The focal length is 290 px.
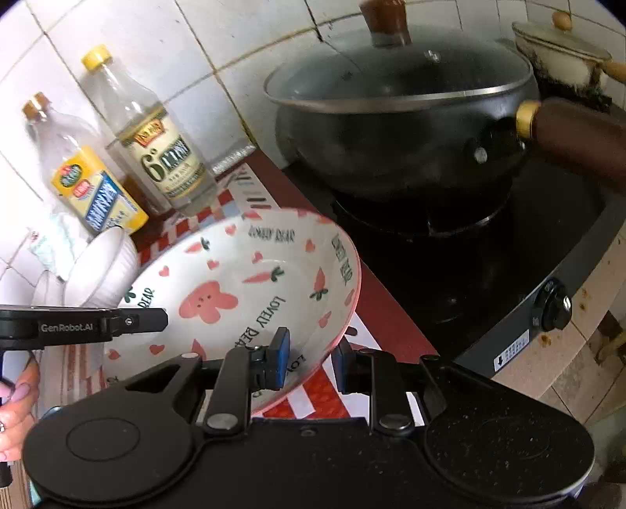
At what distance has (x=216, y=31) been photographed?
0.25 metres

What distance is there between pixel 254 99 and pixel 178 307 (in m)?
0.29

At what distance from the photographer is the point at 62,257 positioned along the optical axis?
0.998ft

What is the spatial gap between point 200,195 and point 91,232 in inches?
7.00

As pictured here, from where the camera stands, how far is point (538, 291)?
7.38 inches

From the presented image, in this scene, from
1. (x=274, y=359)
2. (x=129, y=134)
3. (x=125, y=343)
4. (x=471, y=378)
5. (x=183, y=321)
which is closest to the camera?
(x=471, y=378)

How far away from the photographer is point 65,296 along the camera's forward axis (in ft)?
0.84

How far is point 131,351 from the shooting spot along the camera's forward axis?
17.3 centimetres

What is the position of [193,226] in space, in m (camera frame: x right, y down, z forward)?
(-0.135, -0.054, 0.327)

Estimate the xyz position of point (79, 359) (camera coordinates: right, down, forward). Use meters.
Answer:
(-0.286, 0.111, 0.273)

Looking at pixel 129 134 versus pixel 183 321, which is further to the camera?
pixel 129 134

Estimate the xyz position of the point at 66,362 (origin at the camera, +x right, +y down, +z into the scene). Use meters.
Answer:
(-0.326, 0.124, 0.281)

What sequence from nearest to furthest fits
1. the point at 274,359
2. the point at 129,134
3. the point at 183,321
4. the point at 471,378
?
the point at 471,378 → the point at 274,359 → the point at 183,321 → the point at 129,134

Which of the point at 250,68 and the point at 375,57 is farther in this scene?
the point at 250,68

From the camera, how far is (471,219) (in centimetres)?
23.0

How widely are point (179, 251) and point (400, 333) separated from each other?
18.1 cm

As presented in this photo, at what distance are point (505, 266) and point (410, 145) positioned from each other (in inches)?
5.35

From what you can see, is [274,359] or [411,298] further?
[411,298]

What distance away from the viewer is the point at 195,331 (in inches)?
7.70

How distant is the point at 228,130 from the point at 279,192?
0.466ft

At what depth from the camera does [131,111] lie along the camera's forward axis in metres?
0.23

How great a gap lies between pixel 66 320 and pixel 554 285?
35.0cm

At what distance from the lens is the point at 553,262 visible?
0.19 meters
